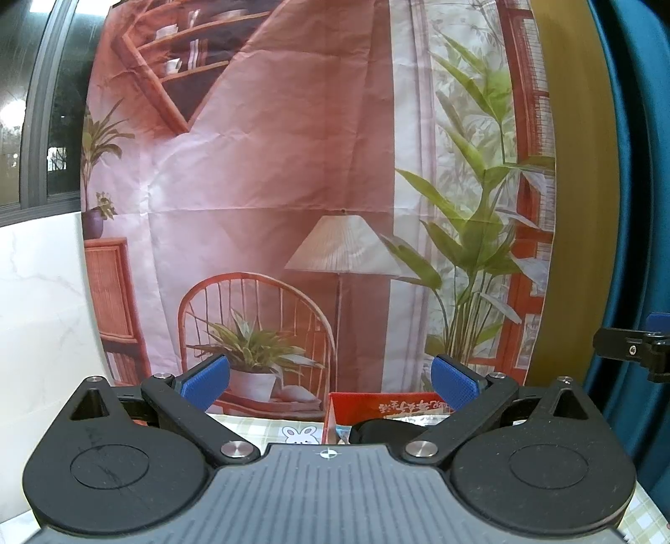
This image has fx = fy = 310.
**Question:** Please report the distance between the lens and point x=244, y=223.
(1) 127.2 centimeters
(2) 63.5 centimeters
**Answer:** 2

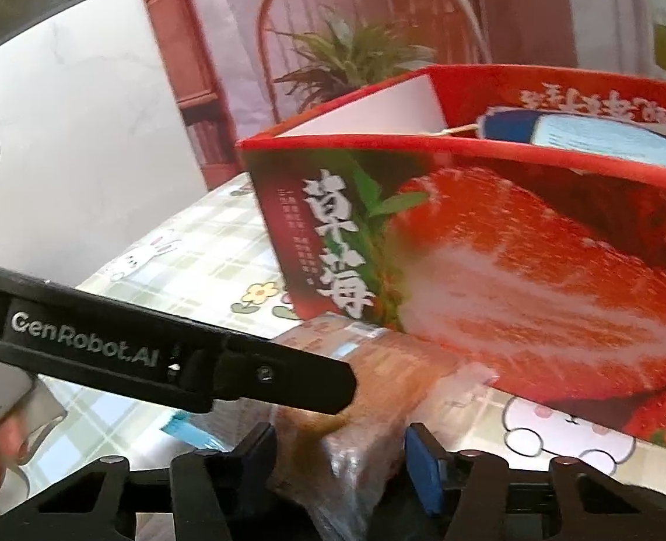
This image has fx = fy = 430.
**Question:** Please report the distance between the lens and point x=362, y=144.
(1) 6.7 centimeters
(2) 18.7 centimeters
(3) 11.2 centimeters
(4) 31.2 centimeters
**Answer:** 2

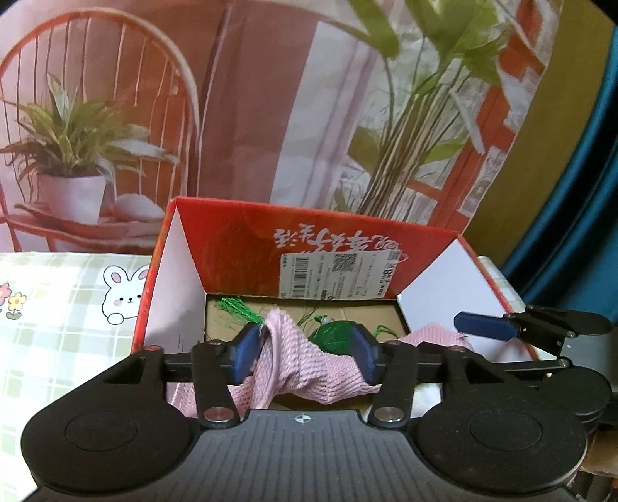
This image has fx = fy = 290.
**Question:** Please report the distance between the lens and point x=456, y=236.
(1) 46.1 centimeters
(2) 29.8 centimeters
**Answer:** 2

